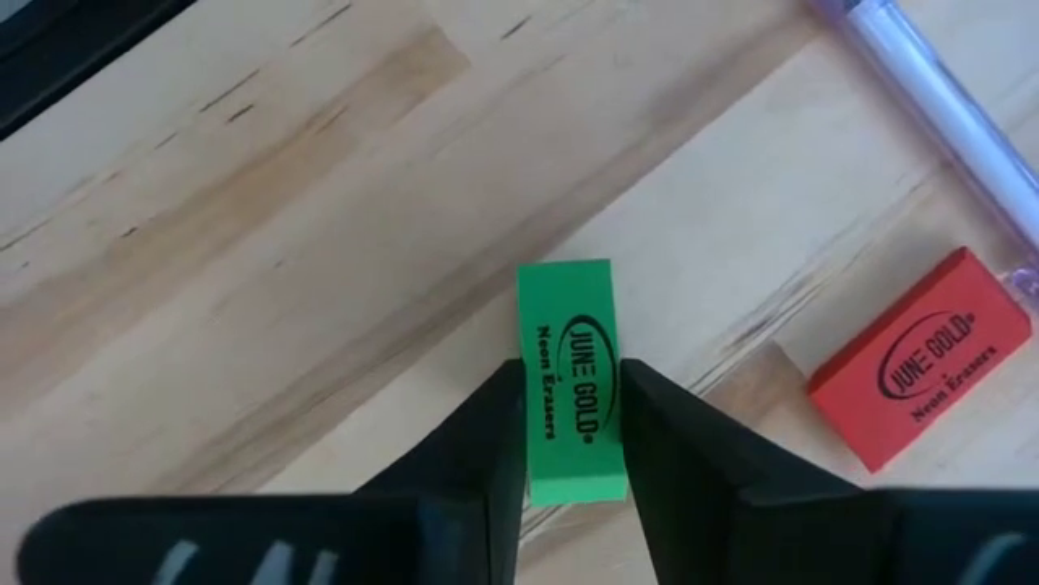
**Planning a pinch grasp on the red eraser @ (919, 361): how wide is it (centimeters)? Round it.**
2 cm.

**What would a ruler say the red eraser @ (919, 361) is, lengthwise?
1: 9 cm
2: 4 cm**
2

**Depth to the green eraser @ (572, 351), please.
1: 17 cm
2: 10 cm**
2

